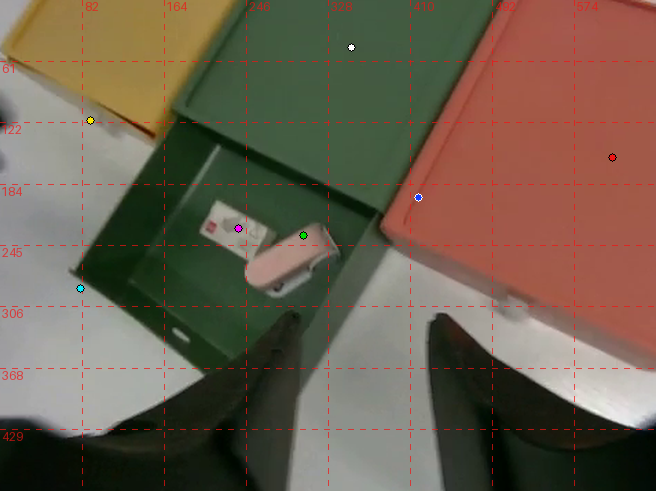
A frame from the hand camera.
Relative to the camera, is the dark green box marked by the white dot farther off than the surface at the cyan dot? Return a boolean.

False

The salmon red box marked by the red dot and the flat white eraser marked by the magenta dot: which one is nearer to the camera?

the salmon red box

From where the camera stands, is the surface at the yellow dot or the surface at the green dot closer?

Should be the surface at the green dot.

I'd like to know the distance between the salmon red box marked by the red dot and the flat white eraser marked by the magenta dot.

It's about 0.268 m.

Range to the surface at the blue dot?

Roughly 0.329 m from the viewpoint.

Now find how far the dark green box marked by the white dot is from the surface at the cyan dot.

roughly 0.307 m

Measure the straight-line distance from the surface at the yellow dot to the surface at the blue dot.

Looks like 0.355 m.

